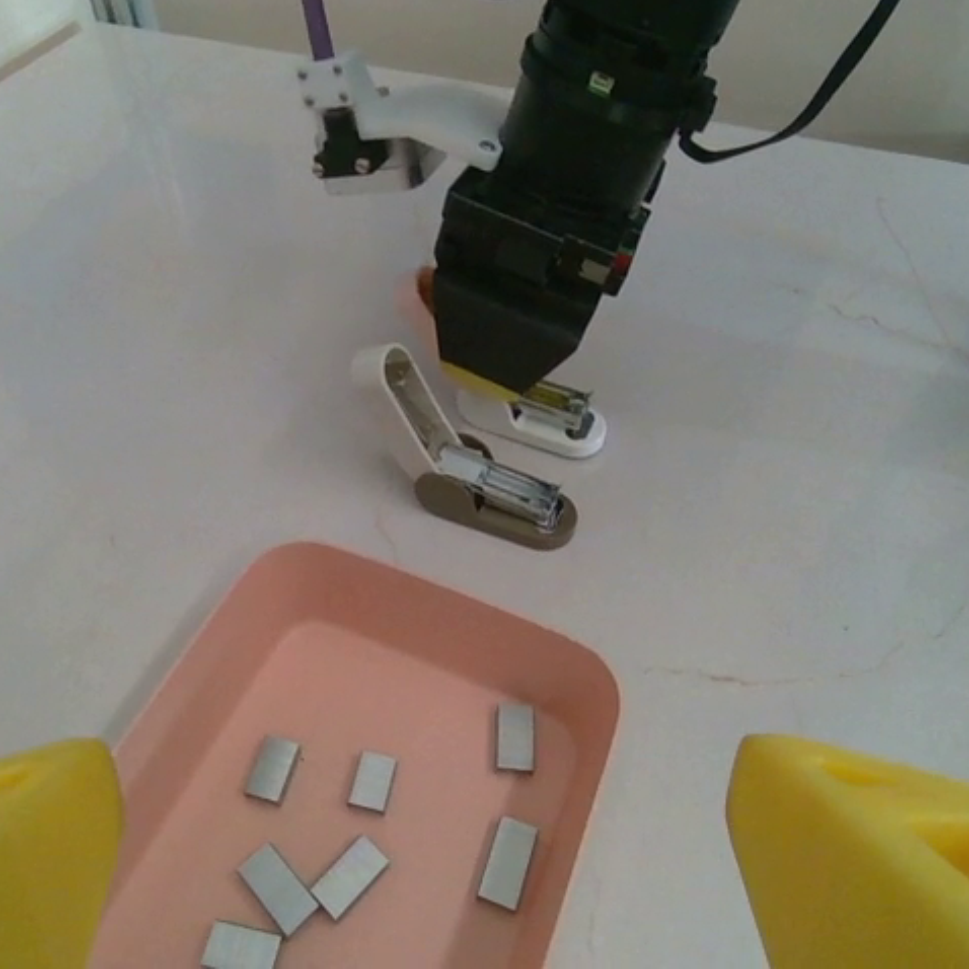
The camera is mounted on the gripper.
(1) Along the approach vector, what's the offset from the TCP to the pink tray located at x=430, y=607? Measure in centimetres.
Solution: Still 15.7 centimetres.
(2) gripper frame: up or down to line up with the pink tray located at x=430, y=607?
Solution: Move the gripper down.
